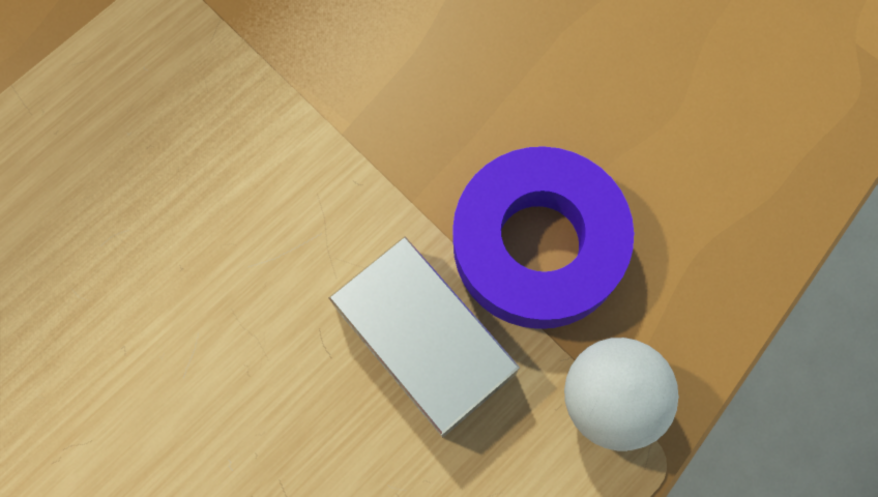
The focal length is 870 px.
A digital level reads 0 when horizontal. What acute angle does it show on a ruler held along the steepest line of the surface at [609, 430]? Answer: 51 degrees.
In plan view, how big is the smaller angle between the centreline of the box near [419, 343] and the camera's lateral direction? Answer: 50 degrees.
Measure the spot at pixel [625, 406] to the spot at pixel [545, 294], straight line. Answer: 0.05 m.
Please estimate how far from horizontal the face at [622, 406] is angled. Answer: 22 degrees.
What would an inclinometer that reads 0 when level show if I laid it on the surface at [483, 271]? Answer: 0 degrees.
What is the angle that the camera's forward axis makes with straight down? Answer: 16 degrees.
